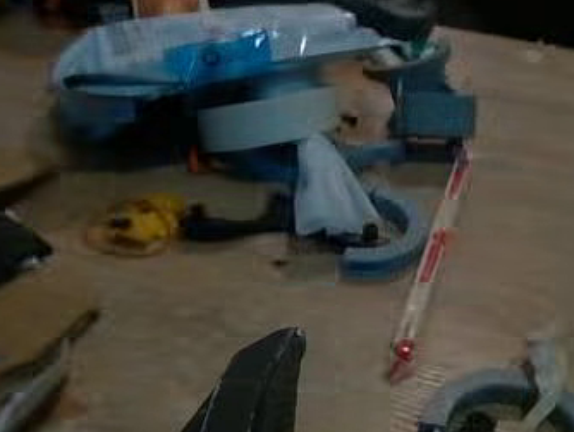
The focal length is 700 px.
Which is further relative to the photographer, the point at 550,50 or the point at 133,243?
the point at 550,50

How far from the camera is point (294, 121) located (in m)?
0.375

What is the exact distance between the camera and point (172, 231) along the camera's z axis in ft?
1.144

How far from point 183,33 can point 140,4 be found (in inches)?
6.78

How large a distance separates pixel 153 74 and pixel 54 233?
93 mm

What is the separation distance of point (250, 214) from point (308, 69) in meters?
0.089

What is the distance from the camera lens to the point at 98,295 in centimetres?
30.9

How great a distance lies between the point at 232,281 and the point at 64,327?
71mm

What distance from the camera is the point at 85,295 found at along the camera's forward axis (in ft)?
1.007

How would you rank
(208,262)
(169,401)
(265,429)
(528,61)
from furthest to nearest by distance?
(528,61)
(208,262)
(169,401)
(265,429)

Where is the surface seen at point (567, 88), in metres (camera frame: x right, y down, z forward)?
(0.221, -0.101, 0.531)

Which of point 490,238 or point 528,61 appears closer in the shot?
point 490,238

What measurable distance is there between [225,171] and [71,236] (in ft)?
0.311

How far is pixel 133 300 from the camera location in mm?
306

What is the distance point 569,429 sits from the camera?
23.3 cm

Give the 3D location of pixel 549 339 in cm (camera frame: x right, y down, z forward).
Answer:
(10.0, 4.7, 25.5)

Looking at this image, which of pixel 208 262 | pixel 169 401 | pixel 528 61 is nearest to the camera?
pixel 169 401

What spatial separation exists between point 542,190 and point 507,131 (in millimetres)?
81

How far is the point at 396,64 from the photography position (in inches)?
17.76

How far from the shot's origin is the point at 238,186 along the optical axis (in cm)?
39.0

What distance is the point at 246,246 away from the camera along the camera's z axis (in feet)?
1.116

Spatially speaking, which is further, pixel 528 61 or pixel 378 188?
pixel 528 61

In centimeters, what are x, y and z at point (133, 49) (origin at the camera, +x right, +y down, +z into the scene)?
(-8.9, -9.8, 43.4)
